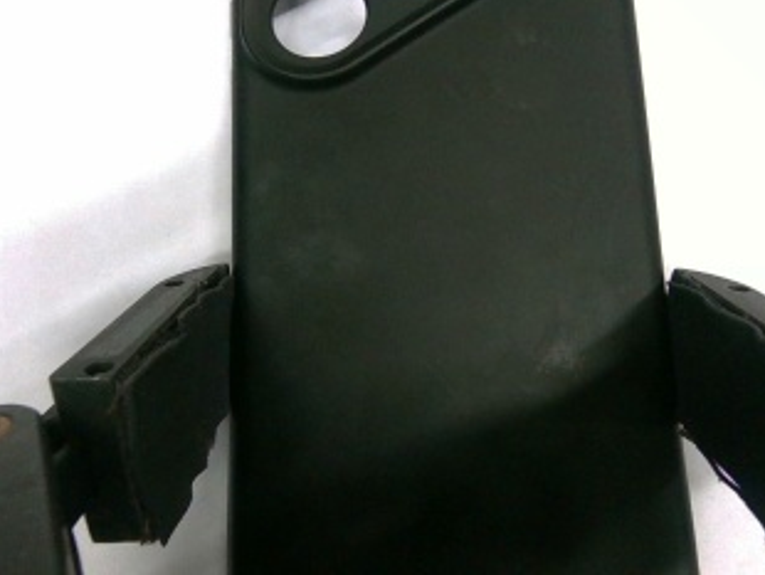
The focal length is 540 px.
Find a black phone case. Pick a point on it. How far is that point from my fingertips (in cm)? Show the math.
Where the fingertips would meet: at (443, 315), depth ~ 11.4 cm
Black phone case: at (457, 445), depth ~ 9.1 cm
Ahead = object depth - fingertip depth = 9.1 - 11.4 = -2.3 cm
Right of the fingertips ~ 0.1 cm
Down from the fingertips ~ 2.1 cm
Distance = sqrt(ahead**2 + right**2 + down**2) = sqrt((-2.3)**2 + 0.1**2 + 2.1**2) = 3.1 cm
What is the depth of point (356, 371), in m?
0.09
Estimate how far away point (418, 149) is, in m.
0.10
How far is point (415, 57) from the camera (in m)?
0.10
